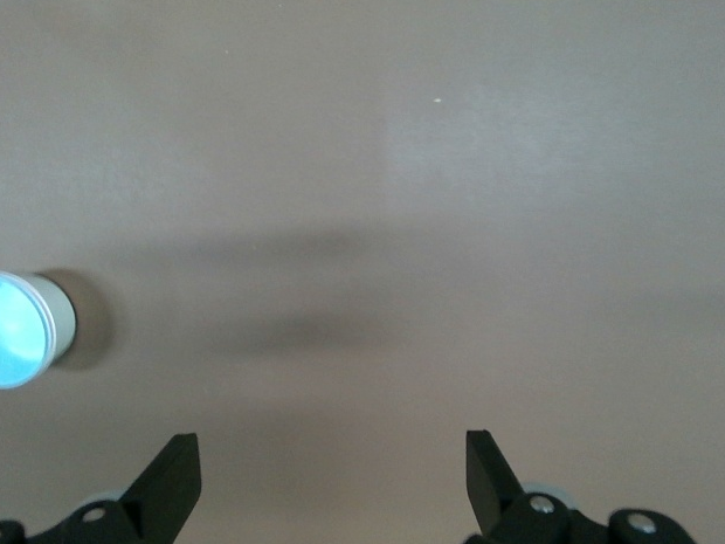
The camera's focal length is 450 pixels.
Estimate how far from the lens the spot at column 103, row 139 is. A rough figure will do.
47 cm
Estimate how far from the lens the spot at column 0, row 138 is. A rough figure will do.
49 cm
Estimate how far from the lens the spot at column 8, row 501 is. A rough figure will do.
58 cm
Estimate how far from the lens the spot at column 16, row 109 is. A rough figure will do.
48 cm
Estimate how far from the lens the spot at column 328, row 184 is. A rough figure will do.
45 cm
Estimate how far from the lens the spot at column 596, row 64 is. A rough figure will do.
40 cm
